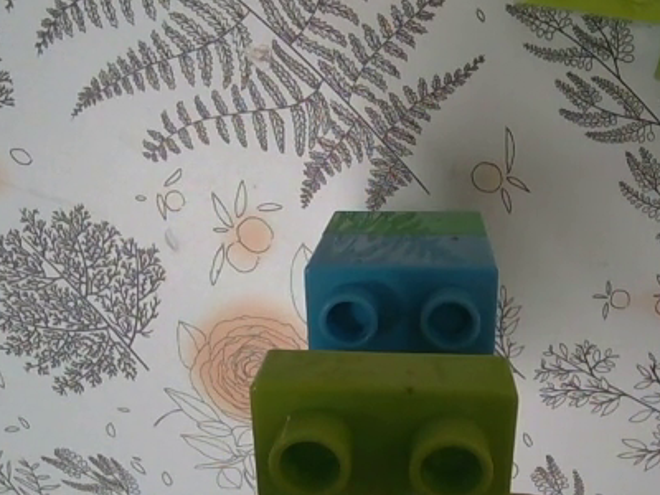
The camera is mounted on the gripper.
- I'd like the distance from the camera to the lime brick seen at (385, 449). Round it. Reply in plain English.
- The range from the camera to the lime brick seen at (385, 449) is 8cm.
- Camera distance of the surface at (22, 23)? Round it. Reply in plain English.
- From the viewpoint of this photo, the surface at (22, 23) is 18cm away.
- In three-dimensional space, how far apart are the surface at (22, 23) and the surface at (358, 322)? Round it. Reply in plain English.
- The 3D distance between the surface at (22, 23) and the surface at (358, 322) comes to 14cm.
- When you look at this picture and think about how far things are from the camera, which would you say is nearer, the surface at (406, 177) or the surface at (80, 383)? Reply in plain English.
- Depth-wise, of the surface at (406, 177) and the surface at (80, 383), the nearer is the surface at (406, 177).
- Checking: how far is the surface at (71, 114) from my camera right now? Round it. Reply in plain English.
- The surface at (71, 114) lies at roughly 18cm from the camera.
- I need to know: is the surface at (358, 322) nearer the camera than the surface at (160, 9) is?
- Yep
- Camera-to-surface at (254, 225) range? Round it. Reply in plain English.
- The camera depth at the surface at (254, 225) is 19cm.
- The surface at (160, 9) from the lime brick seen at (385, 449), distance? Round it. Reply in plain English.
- The straight-line distance between the surface at (160, 9) and the lime brick seen at (385, 449) is 14cm.
